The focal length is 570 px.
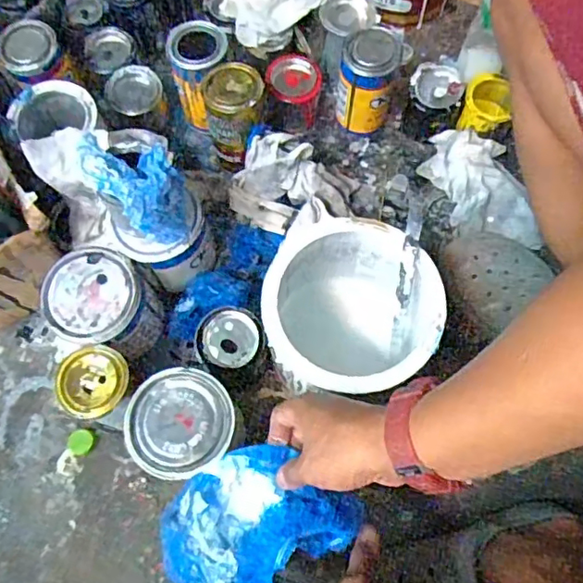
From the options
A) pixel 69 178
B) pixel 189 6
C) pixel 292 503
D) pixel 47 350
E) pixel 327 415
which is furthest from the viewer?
pixel 189 6

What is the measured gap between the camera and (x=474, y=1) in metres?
0.898

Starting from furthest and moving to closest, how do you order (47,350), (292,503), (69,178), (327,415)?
(47,350) > (69,178) > (292,503) > (327,415)

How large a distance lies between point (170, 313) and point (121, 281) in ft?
0.341

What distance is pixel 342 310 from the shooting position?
2.230 ft

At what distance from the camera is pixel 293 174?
2.265 feet

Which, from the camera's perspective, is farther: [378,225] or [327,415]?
[378,225]

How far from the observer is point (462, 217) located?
2.412 ft

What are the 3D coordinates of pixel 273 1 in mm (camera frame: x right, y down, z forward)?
(-24, -388, 756)

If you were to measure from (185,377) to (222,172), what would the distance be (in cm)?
32.0

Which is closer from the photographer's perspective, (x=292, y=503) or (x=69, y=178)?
(x=292, y=503)

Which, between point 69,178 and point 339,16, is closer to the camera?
point 69,178

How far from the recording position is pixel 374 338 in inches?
26.66

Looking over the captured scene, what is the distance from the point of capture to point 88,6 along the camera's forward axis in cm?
77.2

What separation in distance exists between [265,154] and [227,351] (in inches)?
9.56

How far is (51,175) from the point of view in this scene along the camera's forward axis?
2.066 feet

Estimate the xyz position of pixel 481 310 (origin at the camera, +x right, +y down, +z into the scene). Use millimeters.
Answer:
(228, 23, 677)

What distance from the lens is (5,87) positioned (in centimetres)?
71.1

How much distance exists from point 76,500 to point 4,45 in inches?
21.77

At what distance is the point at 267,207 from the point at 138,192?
0.218 meters

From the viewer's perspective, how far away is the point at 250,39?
75.1 cm

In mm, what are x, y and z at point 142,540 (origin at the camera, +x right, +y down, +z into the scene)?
(-167, 281, 636)

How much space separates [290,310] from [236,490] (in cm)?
22.8
